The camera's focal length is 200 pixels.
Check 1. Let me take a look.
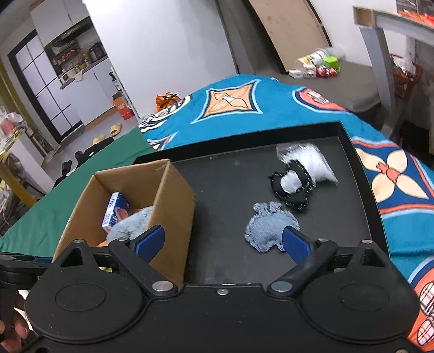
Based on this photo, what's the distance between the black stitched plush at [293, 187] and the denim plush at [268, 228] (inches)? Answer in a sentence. The vector from the black stitched plush at [293, 187] to the denim plush at [268, 228] has a length of 2.4 inches.
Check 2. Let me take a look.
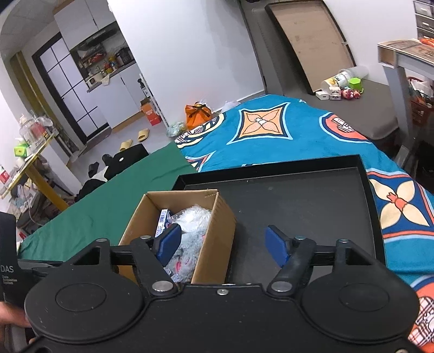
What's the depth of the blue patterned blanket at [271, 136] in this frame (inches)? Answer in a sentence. Measured from the camera, the blue patterned blanket at [271, 136] is 19.7 inches away.
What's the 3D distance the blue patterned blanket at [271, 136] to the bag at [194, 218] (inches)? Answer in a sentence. The distance from the blue patterned blanket at [271, 136] to the bag at [194, 218] is 12.3 inches.
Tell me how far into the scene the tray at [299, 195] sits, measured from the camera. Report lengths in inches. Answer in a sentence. In camera coordinates, the tray at [299, 195] has a depth of 13.4 inches.
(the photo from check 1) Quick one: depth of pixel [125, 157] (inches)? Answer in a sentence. The range from the camera to pixel [125, 157] is 18.8 inches.
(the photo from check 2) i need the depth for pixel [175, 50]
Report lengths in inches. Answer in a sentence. Pixel [175, 50] has a depth from the camera of 47.1 inches.
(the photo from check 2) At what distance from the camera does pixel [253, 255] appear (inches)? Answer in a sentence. Seen from the camera, pixel [253, 255] lies at a depth of 11.7 inches.
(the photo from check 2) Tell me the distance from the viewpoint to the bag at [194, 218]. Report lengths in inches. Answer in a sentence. The bag at [194, 218] sits 11.8 inches from the camera.
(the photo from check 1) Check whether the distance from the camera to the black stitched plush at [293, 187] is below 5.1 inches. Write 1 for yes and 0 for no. 0
